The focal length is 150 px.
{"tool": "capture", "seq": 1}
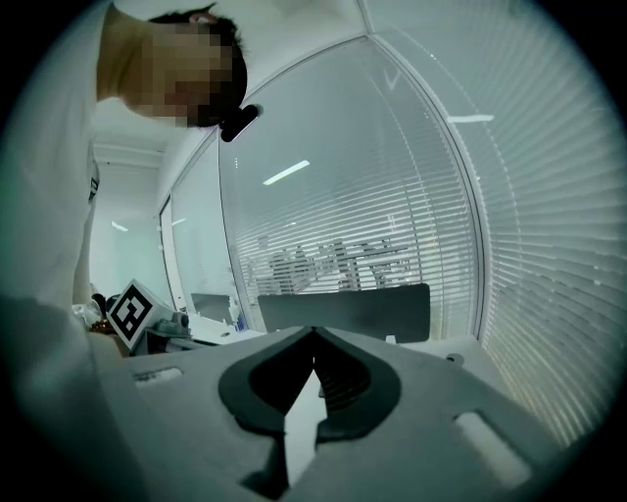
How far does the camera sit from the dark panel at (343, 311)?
Approximately 0.563 m.

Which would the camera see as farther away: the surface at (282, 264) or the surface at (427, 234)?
Farther: the surface at (282, 264)

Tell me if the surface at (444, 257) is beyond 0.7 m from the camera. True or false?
false

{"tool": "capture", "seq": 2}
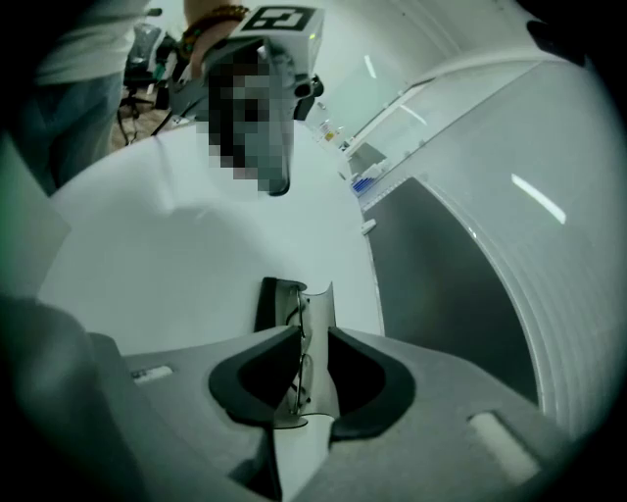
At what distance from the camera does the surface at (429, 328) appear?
Somewhere near 0.197 m.

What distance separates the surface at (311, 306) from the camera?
That's 0.199 m.

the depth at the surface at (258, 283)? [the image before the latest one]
It's roughly 0.794 m from the lens.

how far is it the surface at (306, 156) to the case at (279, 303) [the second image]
It comes to 0.619 m.

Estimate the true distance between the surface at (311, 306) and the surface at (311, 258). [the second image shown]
Somewhere around 0.096 m.

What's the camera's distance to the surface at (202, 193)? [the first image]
Depth: 0.955 m.

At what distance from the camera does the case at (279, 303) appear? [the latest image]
I'd say 0.177 m.

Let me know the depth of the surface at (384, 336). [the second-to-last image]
Estimated at 0.498 m.

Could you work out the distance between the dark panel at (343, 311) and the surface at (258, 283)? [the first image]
My estimate is 0.492 m.

